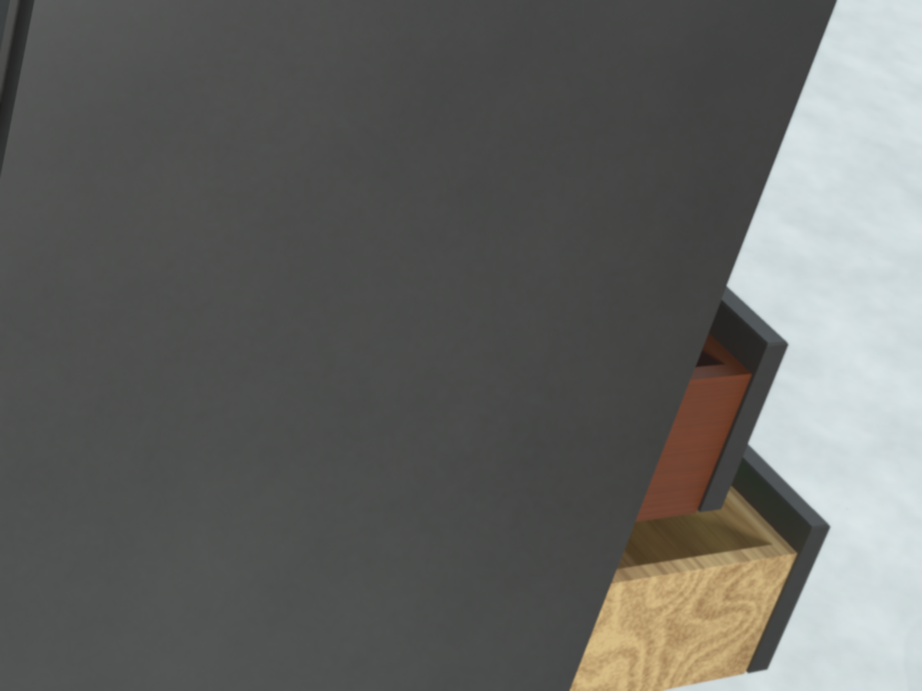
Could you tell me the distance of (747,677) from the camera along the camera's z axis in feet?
4.102

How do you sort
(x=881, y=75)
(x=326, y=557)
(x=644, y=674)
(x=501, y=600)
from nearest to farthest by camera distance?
(x=326, y=557)
(x=501, y=600)
(x=644, y=674)
(x=881, y=75)

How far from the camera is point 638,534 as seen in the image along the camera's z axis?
1090 millimetres

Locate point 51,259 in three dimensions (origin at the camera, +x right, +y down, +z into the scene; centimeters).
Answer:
(-12.2, -2.6, 66.7)

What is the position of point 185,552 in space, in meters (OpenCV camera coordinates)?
(-0.094, 0.071, 0.768)

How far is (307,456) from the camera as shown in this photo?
0.772 m

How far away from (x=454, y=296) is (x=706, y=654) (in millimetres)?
320

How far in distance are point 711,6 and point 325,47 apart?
0.146 m

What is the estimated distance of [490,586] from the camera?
2.843 ft

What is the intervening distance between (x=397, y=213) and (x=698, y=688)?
57.1cm

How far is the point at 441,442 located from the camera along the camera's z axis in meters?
0.804

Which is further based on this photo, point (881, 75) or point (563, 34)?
point (881, 75)

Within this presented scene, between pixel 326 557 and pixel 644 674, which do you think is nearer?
pixel 326 557

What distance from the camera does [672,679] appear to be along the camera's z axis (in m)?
1.016

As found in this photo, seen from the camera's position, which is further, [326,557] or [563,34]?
[326,557]

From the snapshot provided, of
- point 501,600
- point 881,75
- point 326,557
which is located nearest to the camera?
point 326,557

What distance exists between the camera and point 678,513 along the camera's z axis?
37.23 inches

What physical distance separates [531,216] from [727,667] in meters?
0.348

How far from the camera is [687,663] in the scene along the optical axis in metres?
1.015

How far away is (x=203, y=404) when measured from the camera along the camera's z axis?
73.3 cm

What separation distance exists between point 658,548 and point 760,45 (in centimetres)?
36.6

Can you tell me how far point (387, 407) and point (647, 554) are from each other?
1.106ft

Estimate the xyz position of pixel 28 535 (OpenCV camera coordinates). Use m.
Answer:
(-0.140, 0.061, 0.726)
